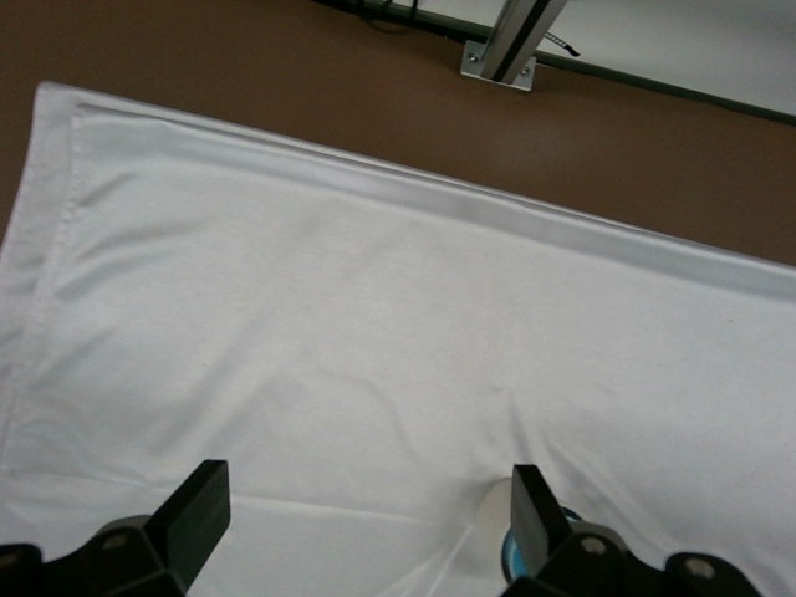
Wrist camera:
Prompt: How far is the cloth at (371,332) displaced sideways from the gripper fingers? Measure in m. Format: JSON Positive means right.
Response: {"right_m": -0.021}

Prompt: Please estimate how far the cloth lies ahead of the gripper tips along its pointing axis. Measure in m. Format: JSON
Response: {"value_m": 0.327}

